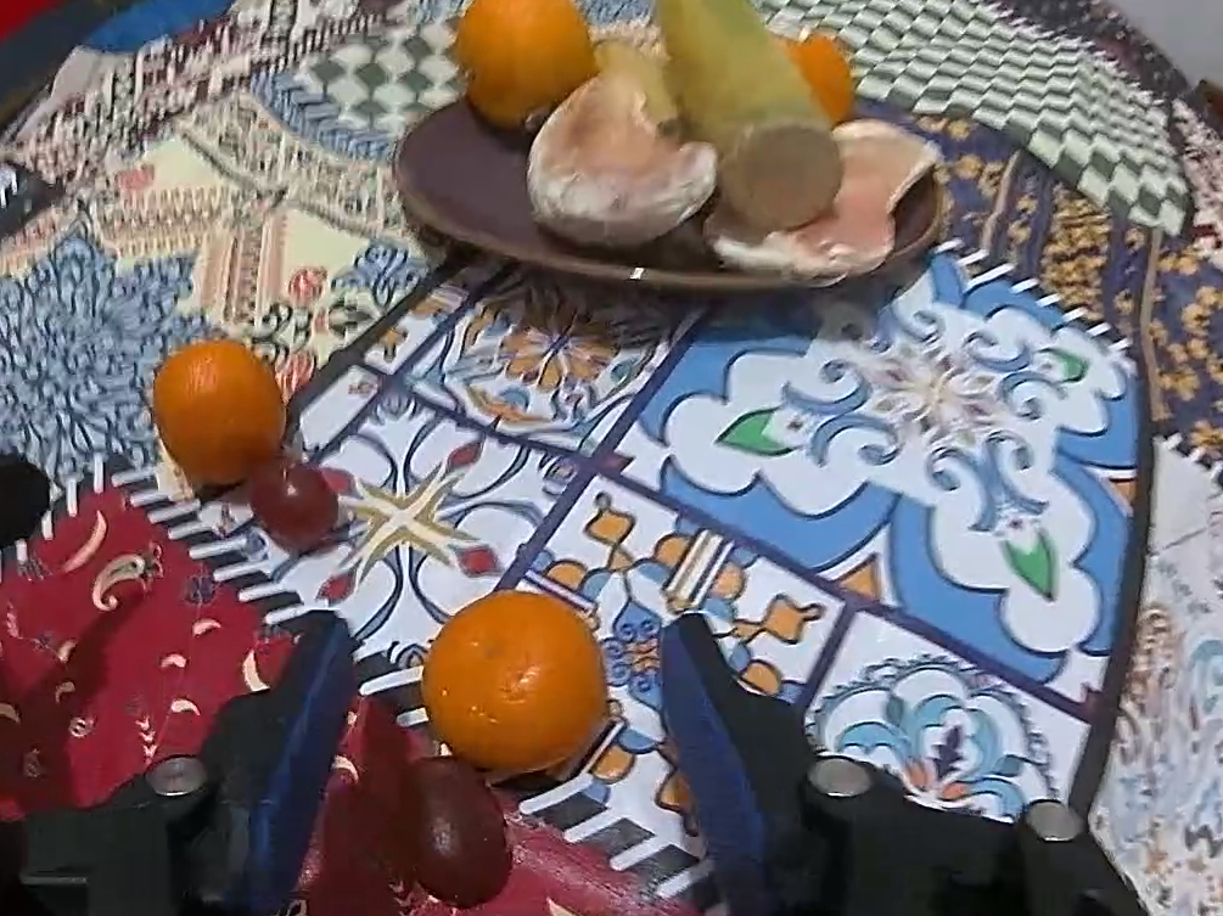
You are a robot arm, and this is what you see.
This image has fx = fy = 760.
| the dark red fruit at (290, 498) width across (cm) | 2.3 |
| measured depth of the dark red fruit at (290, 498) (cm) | 16.7 |
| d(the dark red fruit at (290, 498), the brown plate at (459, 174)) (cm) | 14.1 |
